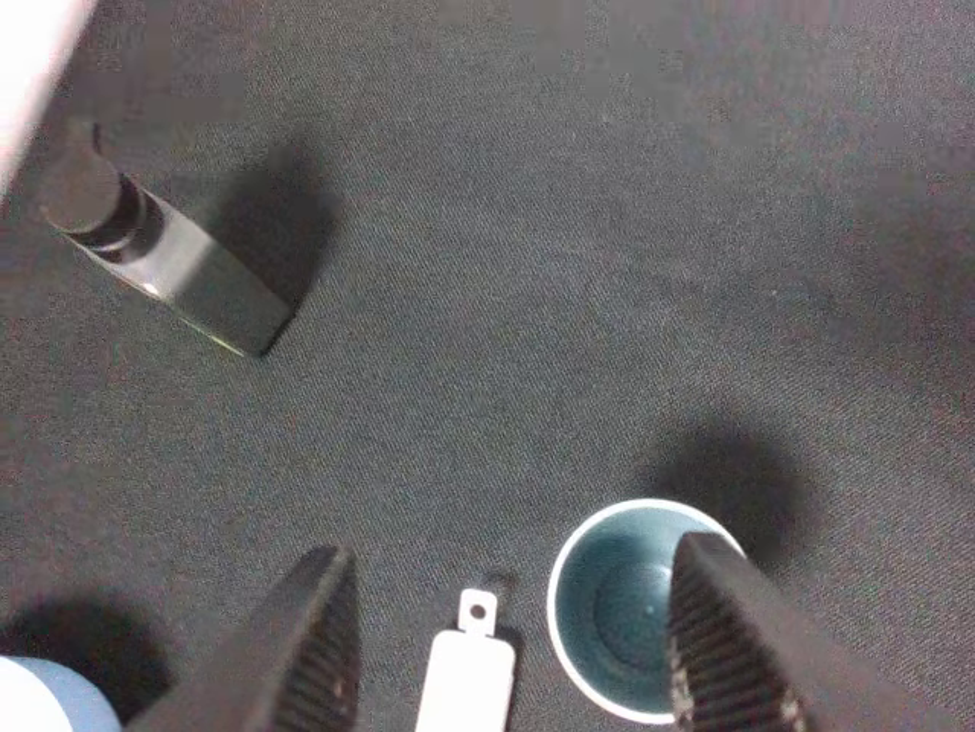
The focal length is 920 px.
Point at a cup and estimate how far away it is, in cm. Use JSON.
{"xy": [611, 572], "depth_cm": 40.2}
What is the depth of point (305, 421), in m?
0.440
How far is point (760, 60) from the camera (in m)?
0.451
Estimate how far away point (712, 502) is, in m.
0.406
